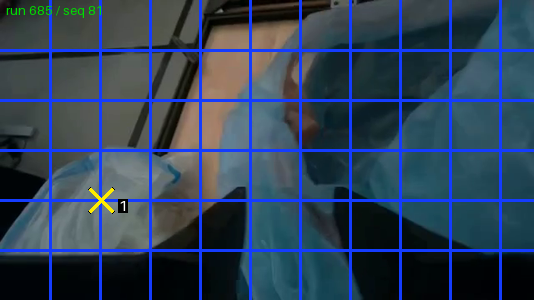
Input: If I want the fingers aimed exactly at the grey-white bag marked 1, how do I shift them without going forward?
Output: 23.9 centimetres to the left, 13.1 centimetres down
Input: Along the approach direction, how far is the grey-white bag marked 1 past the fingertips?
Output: around 22.3 centimetres
